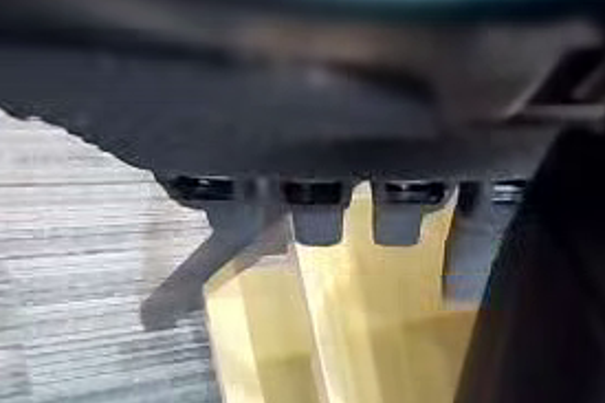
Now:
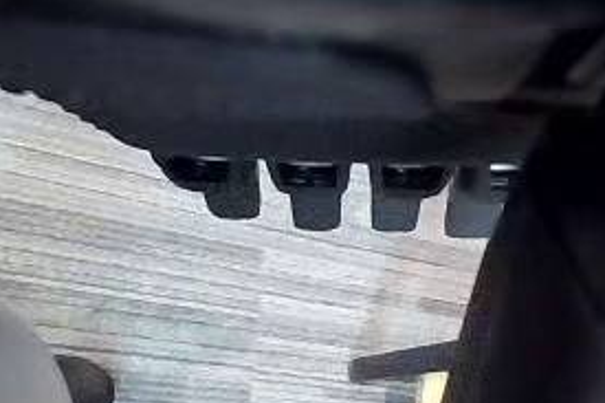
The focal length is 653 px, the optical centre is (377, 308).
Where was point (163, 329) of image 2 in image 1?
out of view
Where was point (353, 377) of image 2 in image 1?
[144, 324]
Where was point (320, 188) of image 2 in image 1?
on the gripper
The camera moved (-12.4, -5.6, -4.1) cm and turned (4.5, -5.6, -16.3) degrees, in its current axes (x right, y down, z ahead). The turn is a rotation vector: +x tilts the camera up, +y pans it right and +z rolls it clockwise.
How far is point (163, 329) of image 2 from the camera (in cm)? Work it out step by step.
Same point in image 1: out of view, so can't triangulate
Depth ≈ 54.9 cm
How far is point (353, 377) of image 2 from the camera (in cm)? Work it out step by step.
Same point in image 1: (144, 324)
Lens distortion: small
Corrected for the turn = (144, 324) rotated by (-4.5, 5.6, 16.3) degrees = (210, 318)
Shift in x = 210 - 353 = -143 px
Pixels from centre = 210 - 377 = -167 px
Depth = (focal length · move right - pixels from centre · move ahead) / shift = (653 · (-12.4) - (-167) · (-4.1)) / (-143) = (-8097.2 - 684.7) / (-143) = -8781.9 / (-143) = 61.4 cm
